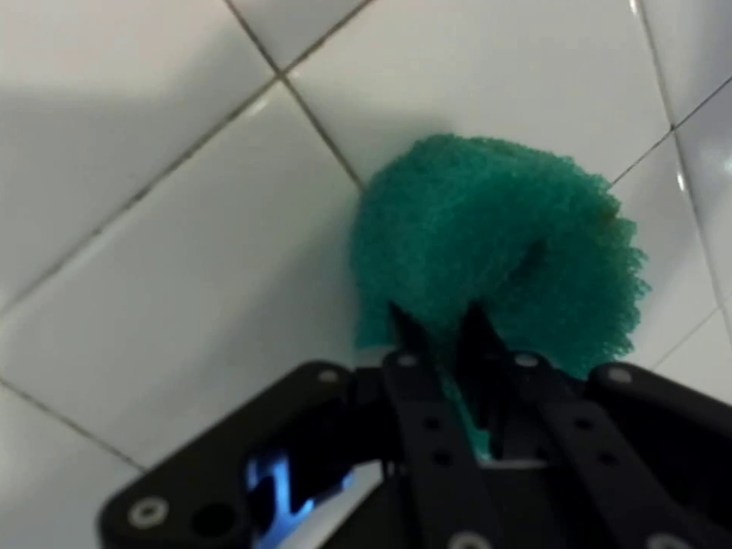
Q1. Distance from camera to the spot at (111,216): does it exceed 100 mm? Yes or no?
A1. Yes.

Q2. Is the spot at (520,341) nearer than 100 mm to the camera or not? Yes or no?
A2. No.

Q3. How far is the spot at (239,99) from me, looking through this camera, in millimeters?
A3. 147

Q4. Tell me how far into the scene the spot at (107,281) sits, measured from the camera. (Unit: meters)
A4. 0.151

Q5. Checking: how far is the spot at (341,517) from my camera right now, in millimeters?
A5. 226

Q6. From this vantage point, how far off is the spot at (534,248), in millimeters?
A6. 159

